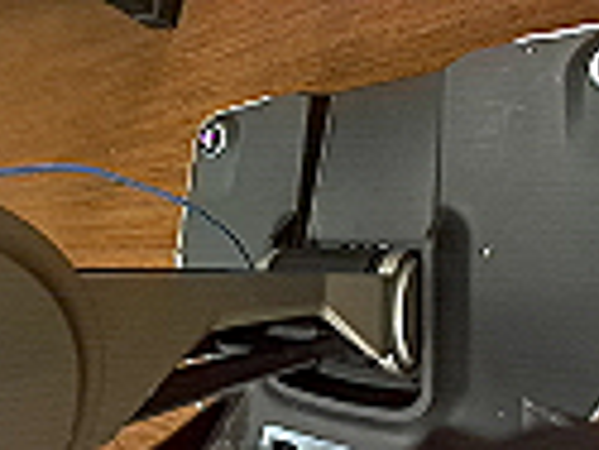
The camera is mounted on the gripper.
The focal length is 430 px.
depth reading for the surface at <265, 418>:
55.0cm
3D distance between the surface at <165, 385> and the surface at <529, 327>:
33.3cm
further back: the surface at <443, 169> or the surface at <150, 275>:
the surface at <443, 169>
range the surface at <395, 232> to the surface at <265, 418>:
28.6cm
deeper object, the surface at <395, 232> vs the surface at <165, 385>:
the surface at <395, 232>
